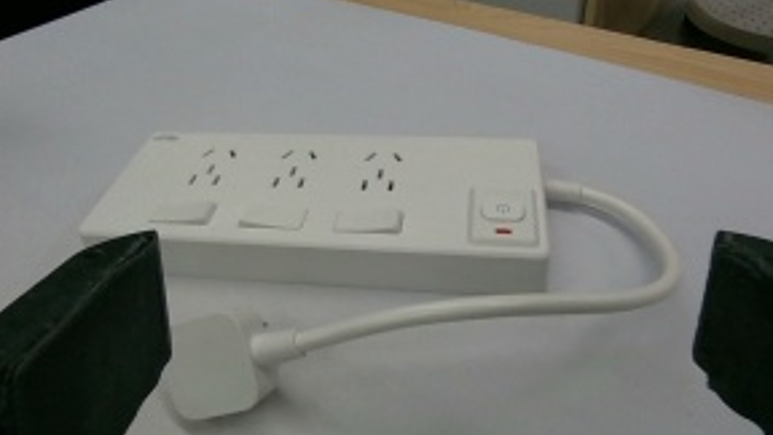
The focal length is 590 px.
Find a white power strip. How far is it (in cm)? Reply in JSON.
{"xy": [352, 210], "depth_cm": 26.3}
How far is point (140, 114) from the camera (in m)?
0.399
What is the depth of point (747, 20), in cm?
158.2
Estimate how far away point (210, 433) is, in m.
0.211
